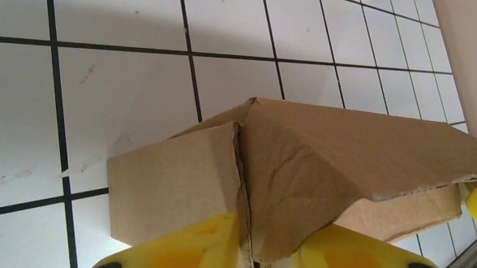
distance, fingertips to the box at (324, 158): 31 millimetres
